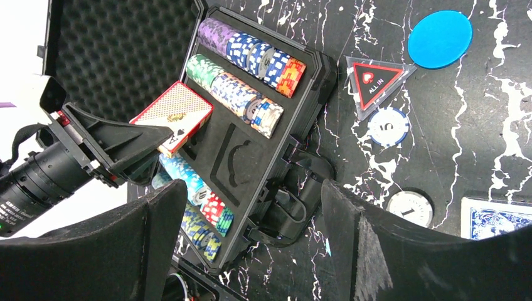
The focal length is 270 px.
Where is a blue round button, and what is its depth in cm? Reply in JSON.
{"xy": [440, 39], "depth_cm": 24.2}
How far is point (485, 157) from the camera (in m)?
0.229
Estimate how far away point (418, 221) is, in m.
0.255
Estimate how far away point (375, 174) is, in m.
0.289
